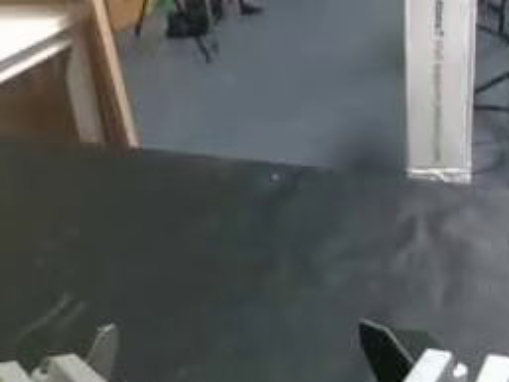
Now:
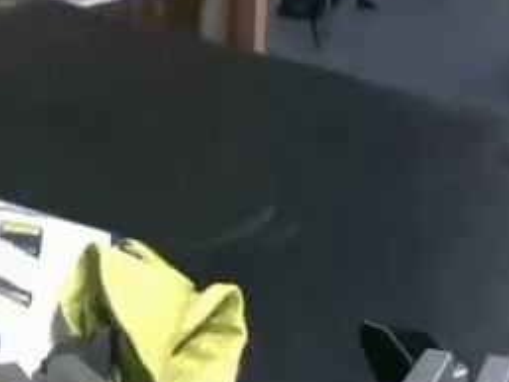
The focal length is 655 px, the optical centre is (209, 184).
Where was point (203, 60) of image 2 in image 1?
[30, 162]
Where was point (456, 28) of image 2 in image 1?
[336, 16]
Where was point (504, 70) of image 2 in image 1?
[383, 48]
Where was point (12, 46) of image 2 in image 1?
out of view
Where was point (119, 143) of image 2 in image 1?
out of view
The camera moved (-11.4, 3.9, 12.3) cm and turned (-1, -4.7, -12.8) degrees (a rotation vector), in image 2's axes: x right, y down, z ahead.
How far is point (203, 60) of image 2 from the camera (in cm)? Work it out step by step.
Same point in image 1: (30, 162)
Lens distortion: small
With the camera's turn undone = (30, 162) rotated by (1, 4.7, 12.8) degrees = (96, 119)
Disparity in x = 96 - 203 = -107 px
Pixels from centre = 96 - 209 = -113 px
Depth = (focal length * move right - pixels from centre * move ahead) / disparity = (655 * (-11.4) - (-113) * 12.3) / (-107) = (-7467 - (-1389.9)) / (-107) = -6077.1 / (-107) = 56.8 cm
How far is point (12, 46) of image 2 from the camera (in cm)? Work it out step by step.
Same point in image 1: out of view, so can't triangulate
Estimated depth ≈ 59.4 cm
